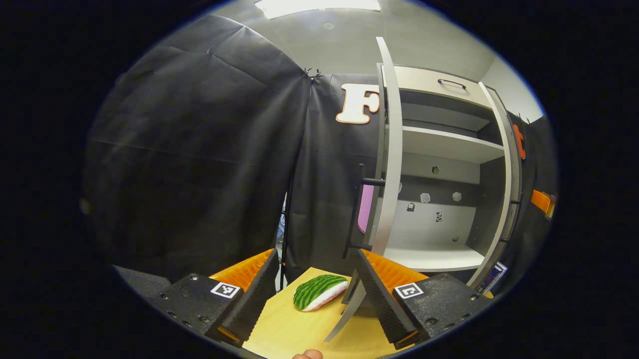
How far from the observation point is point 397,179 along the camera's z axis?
0.458 ft

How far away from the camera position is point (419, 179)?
1.808 feet

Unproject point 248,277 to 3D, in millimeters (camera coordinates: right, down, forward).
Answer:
(-49, 76, 84)

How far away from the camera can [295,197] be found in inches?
29.87

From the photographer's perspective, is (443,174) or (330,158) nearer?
(443,174)

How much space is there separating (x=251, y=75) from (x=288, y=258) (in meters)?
0.96

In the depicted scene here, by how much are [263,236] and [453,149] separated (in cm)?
82.9

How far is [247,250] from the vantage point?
515mm

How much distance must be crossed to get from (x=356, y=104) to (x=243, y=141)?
1.970 feet

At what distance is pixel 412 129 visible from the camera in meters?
0.38

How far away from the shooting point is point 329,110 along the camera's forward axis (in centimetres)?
80.4

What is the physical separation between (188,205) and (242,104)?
1.300 ft

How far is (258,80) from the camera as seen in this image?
464 millimetres

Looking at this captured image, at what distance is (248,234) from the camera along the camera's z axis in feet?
1.71

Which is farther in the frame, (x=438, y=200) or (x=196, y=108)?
(x=438, y=200)

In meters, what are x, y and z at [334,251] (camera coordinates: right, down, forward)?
(0.073, 0.393, 0.728)
